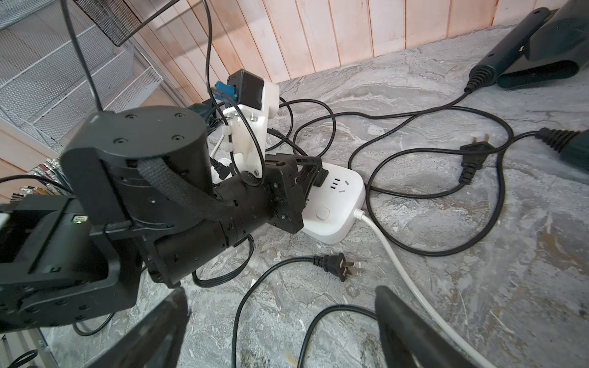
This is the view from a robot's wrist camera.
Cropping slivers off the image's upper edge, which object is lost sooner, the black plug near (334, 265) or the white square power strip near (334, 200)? The white square power strip.
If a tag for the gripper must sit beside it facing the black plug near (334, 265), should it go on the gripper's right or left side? Right.
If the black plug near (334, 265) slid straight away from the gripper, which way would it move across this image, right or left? Right.
